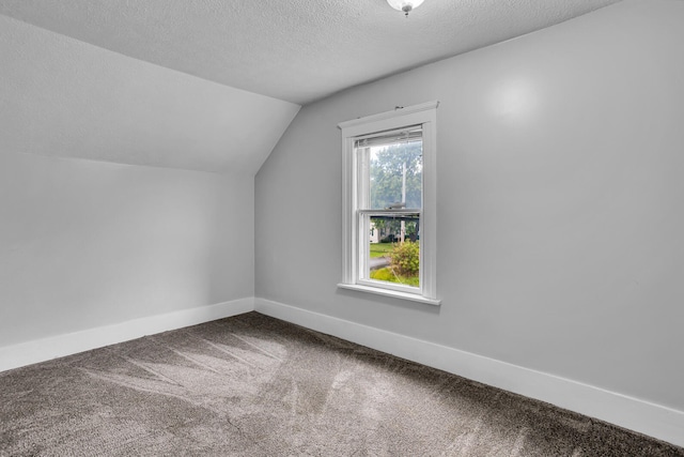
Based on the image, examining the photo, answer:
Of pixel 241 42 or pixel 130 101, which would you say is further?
pixel 130 101

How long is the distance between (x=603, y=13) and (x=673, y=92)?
63cm

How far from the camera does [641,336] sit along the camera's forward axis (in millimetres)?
2043

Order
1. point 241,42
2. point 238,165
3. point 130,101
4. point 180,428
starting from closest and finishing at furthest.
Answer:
point 180,428
point 241,42
point 130,101
point 238,165

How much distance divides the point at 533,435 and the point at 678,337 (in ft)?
3.06

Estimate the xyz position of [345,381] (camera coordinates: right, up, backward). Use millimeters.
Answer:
(28, -1127, -2654)

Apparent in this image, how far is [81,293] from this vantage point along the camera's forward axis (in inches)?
129

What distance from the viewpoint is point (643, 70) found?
6.65 feet

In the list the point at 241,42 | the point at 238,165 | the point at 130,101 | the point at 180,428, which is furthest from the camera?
the point at 238,165

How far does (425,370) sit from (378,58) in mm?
2468

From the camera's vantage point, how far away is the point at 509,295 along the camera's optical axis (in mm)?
2537

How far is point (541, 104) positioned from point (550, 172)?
46 cm

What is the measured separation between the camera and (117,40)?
8.03 feet

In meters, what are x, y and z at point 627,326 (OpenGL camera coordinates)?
(1.66, -0.57, -2.09)

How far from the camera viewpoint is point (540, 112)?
7.84ft

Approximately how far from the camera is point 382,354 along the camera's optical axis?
316 cm

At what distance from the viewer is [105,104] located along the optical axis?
9.70 ft

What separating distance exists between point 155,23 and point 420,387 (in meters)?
2.98

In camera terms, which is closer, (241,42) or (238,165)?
(241,42)

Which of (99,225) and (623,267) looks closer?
(623,267)

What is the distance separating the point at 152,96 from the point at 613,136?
11.2 feet

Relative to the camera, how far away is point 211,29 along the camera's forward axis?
7.68 feet

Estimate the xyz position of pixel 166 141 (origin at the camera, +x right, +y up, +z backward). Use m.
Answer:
(-1.73, 0.85, -3.55)
